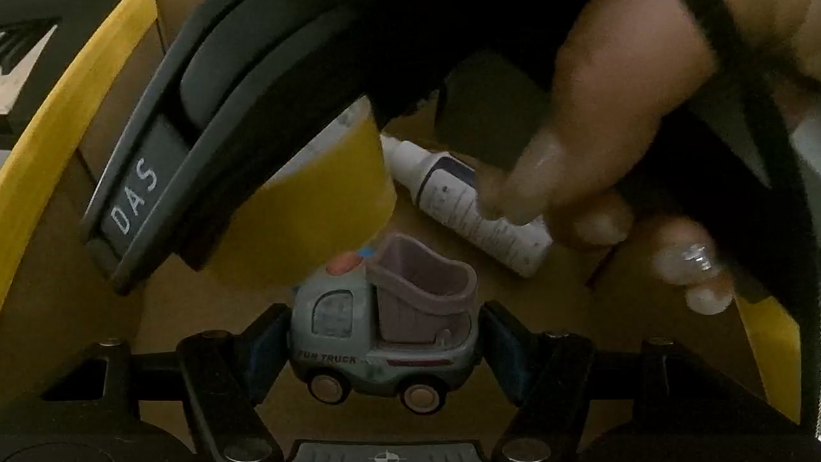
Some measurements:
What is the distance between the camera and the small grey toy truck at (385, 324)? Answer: approx. 0.119 m
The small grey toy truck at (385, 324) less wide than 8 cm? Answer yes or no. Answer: yes
